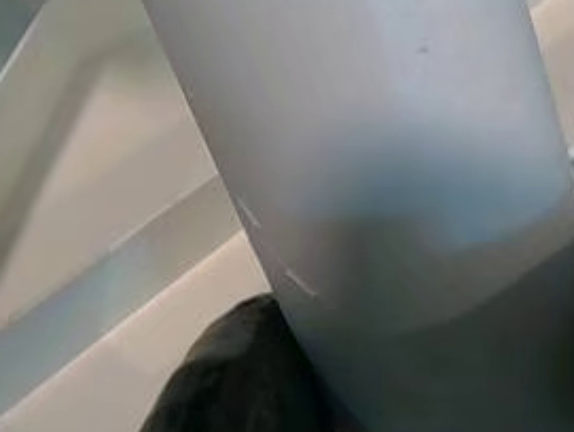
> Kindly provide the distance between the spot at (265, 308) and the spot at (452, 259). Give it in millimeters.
23mm
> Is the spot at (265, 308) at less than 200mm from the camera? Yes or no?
Yes
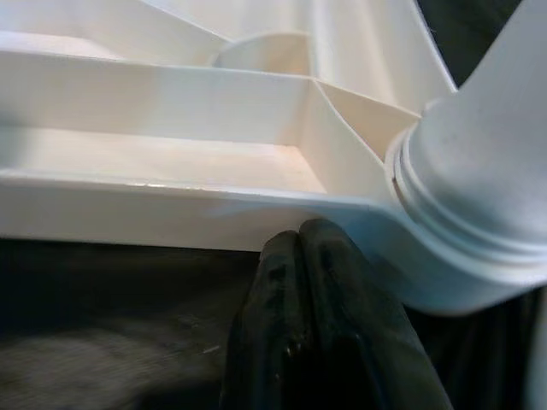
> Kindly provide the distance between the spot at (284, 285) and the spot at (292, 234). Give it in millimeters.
16mm
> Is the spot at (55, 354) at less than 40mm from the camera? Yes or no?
No
